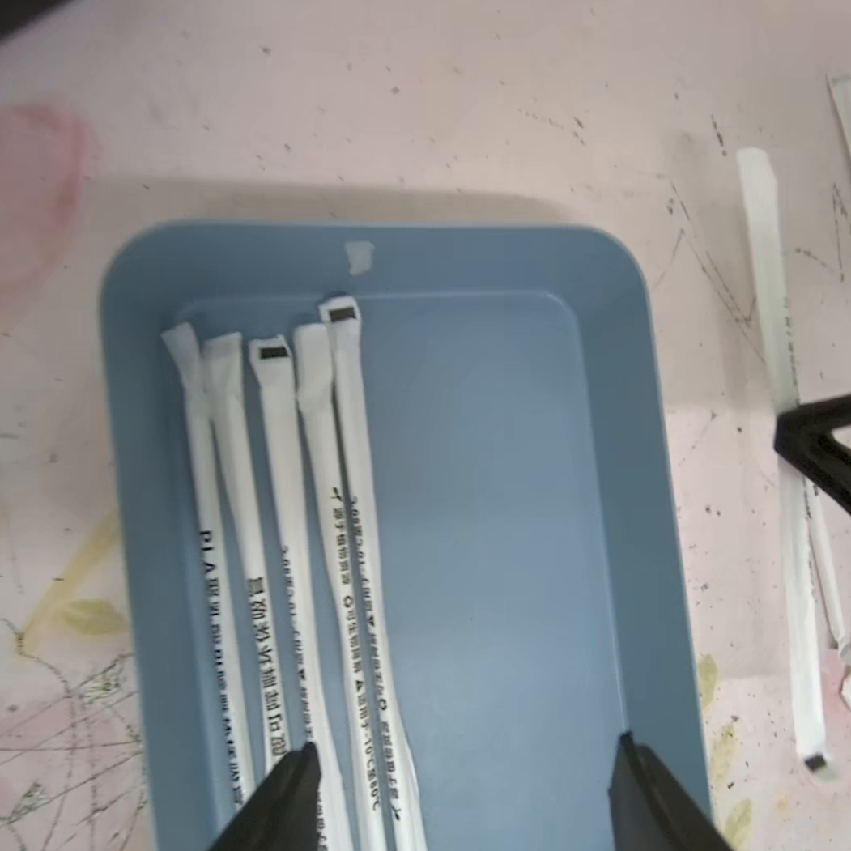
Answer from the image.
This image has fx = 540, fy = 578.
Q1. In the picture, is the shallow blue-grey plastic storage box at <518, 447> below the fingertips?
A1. No.

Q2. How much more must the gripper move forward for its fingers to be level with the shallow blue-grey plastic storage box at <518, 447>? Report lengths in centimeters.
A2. About 14.8cm.

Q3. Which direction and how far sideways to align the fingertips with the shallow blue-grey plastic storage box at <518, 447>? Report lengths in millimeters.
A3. 20mm right.

